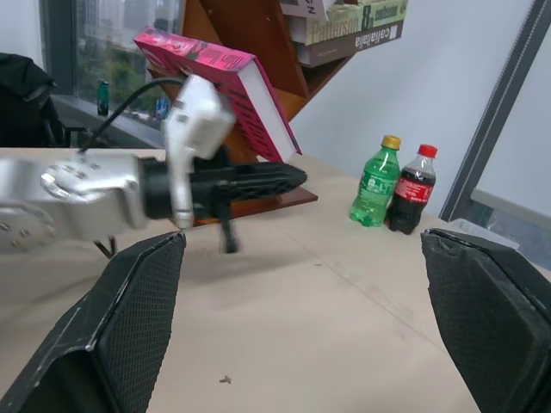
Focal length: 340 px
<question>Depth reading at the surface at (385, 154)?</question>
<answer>542 mm</answer>
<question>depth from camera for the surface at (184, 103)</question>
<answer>265 mm</answer>
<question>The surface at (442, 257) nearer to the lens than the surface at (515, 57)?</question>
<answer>yes</answer>
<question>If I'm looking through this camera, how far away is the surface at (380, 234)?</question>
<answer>559 mm</answer>
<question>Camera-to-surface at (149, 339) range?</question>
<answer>75 mm</answer>
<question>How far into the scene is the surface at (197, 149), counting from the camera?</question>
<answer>271 mm</answer>
